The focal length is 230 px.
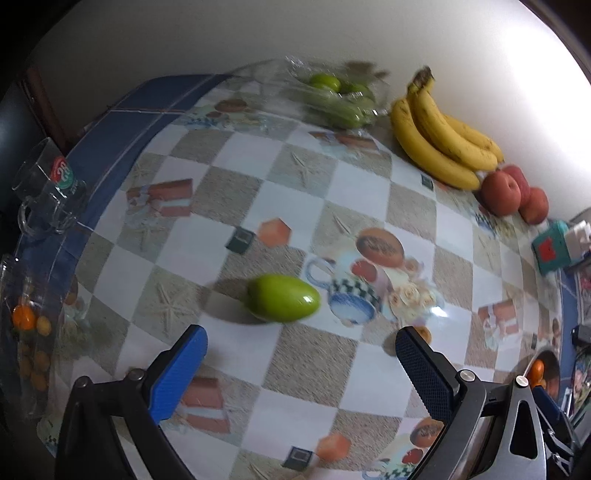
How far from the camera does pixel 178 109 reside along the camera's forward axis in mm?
273

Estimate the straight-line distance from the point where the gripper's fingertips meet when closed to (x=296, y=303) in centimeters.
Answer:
2.8

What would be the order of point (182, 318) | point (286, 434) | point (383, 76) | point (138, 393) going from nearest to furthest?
1. point (138, 393)
2. point (286, 434)
3. point (182, 318)
4. point (383, 76)

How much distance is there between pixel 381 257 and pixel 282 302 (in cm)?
11.2

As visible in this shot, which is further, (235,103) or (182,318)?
(235,103)

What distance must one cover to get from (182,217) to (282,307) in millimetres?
140

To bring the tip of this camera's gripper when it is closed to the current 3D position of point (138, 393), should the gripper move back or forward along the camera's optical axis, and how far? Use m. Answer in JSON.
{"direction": "back", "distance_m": 0.079}

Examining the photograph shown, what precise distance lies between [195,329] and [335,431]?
146 millimetres

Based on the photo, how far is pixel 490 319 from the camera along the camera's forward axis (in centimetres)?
19.9

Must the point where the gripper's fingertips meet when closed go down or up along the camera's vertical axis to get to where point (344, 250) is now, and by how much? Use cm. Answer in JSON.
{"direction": "up", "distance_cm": 4.3}

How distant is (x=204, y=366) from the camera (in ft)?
0.527

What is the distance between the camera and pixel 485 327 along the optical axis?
19.5cm

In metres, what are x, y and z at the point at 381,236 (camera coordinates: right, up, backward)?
(0.084, 0.024, -0.219)

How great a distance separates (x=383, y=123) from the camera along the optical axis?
0.299 metres

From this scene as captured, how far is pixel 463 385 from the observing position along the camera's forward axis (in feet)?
0.188

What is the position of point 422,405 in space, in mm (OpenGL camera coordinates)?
(119, -140, -162)

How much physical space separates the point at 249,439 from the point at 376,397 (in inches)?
4.51

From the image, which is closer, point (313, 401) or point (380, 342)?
point (313, 401)

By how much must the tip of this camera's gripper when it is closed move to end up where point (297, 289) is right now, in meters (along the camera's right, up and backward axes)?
(-0.001, 0.014, -0.031)

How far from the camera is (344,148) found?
25.8cm

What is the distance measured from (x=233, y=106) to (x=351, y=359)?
14.38 inches

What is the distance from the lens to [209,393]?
152 millimetres

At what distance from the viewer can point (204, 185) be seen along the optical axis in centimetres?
21.9

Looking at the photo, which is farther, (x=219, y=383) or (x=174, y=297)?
(x=174, y=297)

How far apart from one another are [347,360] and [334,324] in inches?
1.33

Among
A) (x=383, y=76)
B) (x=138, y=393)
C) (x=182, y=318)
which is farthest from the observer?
(x=383, y=76)

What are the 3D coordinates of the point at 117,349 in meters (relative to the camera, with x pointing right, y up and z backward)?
(-0.173, -0.084, -0.151)
